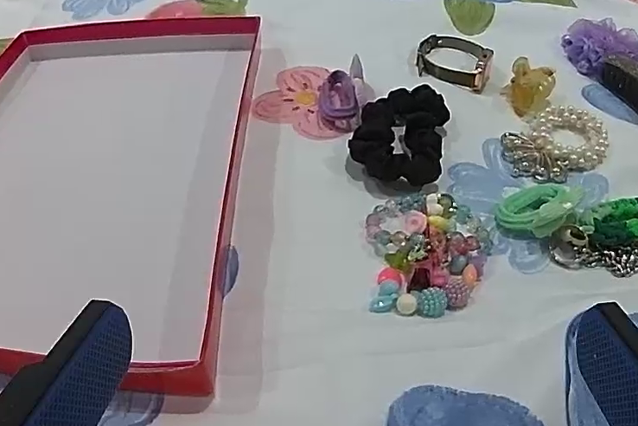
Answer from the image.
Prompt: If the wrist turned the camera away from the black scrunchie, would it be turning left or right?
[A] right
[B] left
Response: [B] left

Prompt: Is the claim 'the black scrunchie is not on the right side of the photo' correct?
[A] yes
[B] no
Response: [B] no

